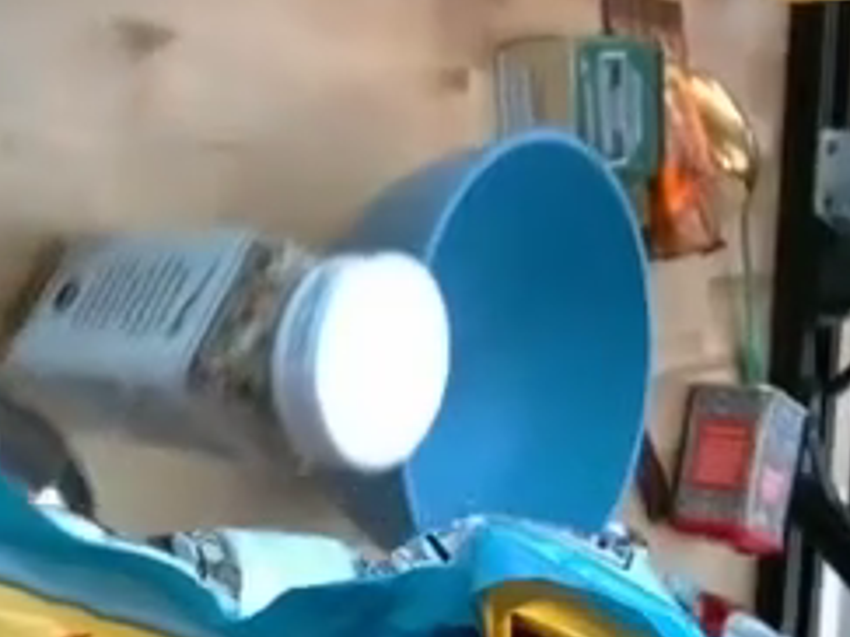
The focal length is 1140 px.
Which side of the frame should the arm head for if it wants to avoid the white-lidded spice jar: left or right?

Right

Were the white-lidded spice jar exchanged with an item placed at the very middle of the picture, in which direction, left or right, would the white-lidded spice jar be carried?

Right

